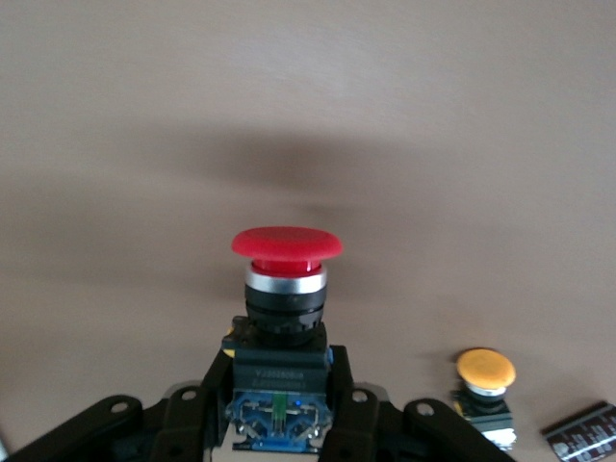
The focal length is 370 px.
Query: In a nearest-first ordering of the yellow button at column 486, row 370 and the red-capped button at column 281, row 250 by distance from the camera, would placing the red-capped button at column 281, row 250 first be correct or wrong? Answer in JSON.
Result: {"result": "correct"}
Query: If I tell someone standing where the camera is to look left of the yellow button at column 486, row 370 to find the red-capped button at column 281, row 250, is that correct advice? Answer in JSON.
Result: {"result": "yes"}
Query: From the camera's view, which of right or left makes the statement 'the red-capped button at column 281, row 250 lies to the ___ of the yellow button at column 486, row 370' untrue? Answer in JSON.
Result: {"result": "right"}
Query: When painting this scene from back to front, would the red-capped button at column 281, row 250 be painted before the yellow button at column 486, row 370? Answer in JSON.
Result: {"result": "no"}
